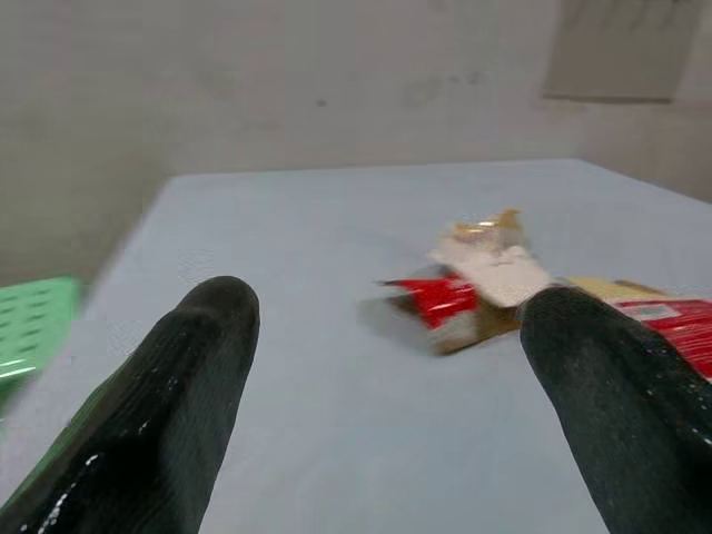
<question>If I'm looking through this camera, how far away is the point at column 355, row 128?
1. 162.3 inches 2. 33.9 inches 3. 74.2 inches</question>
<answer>2</answer>
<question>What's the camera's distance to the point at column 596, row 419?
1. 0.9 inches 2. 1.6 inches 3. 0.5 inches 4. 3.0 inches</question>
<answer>4</answer>
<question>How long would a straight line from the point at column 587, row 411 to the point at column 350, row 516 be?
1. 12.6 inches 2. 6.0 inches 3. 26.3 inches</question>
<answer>2</answer>
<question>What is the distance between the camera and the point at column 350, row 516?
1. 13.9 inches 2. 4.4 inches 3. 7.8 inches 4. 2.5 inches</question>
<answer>3</answer>
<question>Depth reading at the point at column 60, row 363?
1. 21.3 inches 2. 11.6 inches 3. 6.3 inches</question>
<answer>2</answer>
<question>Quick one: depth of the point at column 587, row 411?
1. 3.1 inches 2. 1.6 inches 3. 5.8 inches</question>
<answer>1</answer>
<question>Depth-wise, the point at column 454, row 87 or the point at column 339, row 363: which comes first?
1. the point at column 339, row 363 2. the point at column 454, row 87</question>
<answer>1</answer>
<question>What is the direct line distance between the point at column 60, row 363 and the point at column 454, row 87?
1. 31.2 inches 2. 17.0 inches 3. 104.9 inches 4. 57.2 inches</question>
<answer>1</answer>
